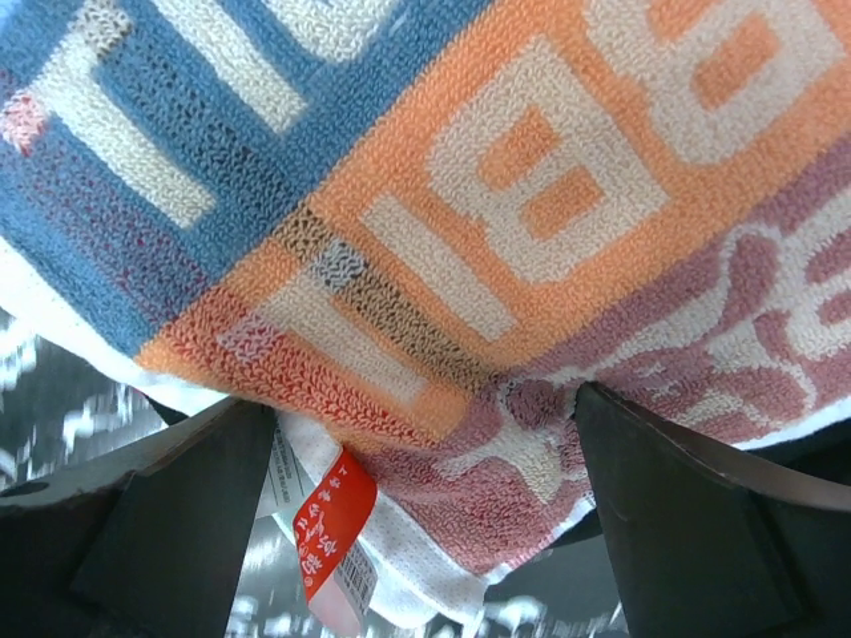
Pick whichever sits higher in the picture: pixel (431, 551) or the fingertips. the fingertips
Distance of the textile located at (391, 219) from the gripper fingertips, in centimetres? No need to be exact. 6
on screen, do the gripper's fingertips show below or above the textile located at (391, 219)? below
